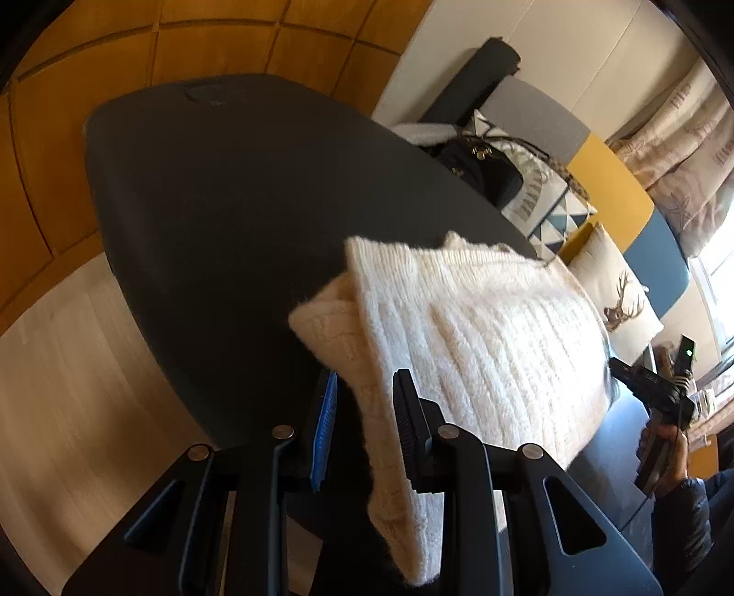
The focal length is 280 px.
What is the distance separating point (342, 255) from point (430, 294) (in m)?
0.099

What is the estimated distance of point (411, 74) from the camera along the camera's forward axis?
101.3 centimetres

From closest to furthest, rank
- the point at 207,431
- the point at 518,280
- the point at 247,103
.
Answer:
the point at 207,431, the point at 518,280, the point at 247,103

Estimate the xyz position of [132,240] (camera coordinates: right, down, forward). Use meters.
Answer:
(-0.210, -0.058, 0.188)

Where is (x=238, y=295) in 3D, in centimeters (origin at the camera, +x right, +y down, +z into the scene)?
(-9.6, -0.7, 20.2)

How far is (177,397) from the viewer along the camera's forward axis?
15.0 cm

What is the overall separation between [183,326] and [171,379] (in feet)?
0.131

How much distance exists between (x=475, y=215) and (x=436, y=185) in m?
0.084

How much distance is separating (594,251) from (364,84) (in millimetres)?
1172

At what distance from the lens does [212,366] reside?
0.167m

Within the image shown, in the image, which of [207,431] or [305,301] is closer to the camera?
[207,431]

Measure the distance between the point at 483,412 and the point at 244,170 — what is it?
0.339m

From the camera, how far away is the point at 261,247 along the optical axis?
0.235 meters

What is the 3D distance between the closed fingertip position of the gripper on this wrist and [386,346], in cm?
3.0

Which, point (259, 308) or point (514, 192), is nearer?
point (259, 308)

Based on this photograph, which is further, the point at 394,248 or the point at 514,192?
the point at 514,192

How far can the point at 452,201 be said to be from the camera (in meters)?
0.422

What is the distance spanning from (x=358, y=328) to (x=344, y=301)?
0.93 inches

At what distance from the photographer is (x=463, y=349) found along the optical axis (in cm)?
17.3

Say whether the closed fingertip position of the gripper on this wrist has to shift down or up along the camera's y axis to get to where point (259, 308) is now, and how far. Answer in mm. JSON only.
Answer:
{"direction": "up", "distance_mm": 32}

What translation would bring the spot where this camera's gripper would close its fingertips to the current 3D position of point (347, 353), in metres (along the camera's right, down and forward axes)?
(-0.008, -0.007, 0.025)

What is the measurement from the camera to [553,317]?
258 mm

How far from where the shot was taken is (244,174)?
28.4 cm

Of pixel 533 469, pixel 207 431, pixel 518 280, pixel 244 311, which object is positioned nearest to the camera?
pixel 533 469

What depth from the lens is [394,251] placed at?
218mm

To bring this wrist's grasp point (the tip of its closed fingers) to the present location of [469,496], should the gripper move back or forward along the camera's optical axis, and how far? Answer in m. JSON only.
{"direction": "back", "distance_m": 0.082}

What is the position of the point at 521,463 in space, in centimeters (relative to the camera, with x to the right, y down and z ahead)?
(4.3, 4.3, 5.7)
